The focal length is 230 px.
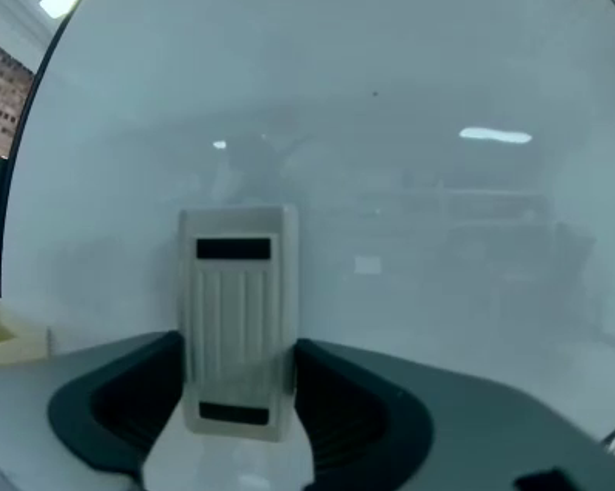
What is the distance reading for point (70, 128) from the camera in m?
0.122

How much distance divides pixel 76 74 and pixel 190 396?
296mm

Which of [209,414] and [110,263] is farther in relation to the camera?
[110,263]

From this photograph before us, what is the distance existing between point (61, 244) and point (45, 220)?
3.5 cm

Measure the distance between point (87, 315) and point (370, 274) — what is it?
0.200 metres

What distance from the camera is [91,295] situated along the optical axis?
0.124 m

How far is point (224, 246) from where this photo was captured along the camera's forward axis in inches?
3.52

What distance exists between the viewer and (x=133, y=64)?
125 mm

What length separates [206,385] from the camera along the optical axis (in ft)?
0.284

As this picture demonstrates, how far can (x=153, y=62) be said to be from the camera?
0.127m

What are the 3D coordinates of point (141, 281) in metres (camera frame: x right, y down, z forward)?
(-0.106, 0.027, 0.127)

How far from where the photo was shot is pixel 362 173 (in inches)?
5.37

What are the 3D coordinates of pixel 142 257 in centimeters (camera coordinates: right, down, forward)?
(-10.6, 1.0, 12.7)

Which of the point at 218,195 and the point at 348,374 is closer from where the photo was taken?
the point at 348,374

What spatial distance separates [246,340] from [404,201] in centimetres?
11.3

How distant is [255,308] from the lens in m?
0.090

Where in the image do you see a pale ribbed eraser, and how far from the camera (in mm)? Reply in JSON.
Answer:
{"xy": [237, 320], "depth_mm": 89}
